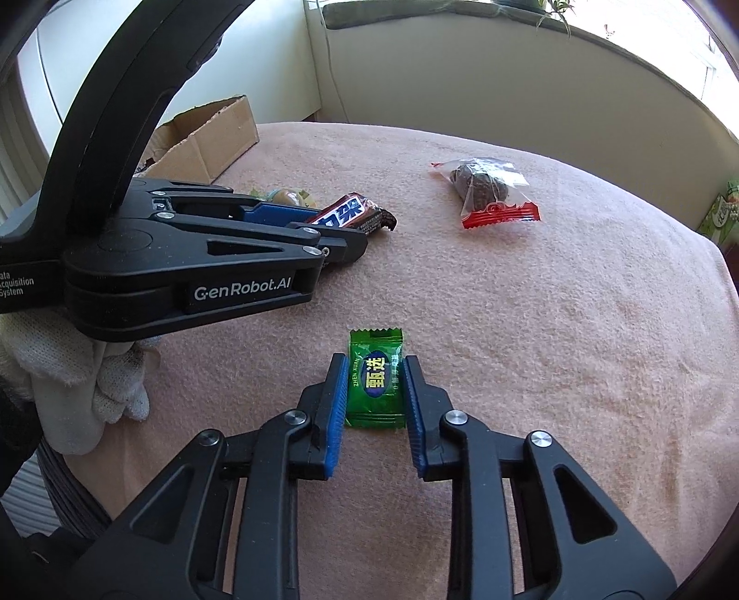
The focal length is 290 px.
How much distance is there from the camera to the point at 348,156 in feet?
0.791

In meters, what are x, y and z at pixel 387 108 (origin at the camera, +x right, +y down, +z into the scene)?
(0.043, -0.461, 0.614)

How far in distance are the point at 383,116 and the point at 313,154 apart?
50.6 centimetres

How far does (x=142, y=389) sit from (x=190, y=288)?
0.331ft

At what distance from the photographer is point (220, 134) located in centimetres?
23.0

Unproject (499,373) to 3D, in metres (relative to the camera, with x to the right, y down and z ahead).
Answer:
(0.060, 0.038, 0.119)

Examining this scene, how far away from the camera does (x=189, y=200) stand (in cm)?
11.2

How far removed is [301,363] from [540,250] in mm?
156

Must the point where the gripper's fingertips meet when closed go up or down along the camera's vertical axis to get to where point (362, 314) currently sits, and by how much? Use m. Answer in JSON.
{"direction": "up", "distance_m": 0.025}

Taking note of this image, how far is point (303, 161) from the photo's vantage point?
24.4 cm

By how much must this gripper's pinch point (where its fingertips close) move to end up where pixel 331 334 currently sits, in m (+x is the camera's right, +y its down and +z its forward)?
(-0.020, -0.015, 0.010)

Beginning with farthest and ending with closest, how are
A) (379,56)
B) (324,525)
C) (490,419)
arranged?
(379,56), (490,419), (324,525)

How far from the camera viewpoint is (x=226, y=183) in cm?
24.0

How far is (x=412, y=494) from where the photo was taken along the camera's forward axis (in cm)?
9.1

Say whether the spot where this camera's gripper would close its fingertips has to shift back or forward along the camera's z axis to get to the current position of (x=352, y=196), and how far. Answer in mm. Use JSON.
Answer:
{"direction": "forward", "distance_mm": 39}

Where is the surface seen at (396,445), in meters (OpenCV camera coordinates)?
(0.011, 0.064, 0.105)

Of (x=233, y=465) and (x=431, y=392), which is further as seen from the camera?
(x=431, y=392)

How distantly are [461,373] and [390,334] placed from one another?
1.50 inches

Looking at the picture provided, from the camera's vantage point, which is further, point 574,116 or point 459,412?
point 574,116

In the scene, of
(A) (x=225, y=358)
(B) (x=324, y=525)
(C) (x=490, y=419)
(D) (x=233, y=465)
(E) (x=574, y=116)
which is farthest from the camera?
(E) (x=574, y=116)

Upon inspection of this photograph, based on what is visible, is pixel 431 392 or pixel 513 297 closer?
pixel 431 392

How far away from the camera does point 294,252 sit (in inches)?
3.68

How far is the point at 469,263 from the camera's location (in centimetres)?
15.8

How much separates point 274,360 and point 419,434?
0.281 feet

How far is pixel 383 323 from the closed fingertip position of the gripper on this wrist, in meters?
0.024

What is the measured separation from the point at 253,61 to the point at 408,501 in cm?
71.6

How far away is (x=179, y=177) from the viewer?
0.199 m
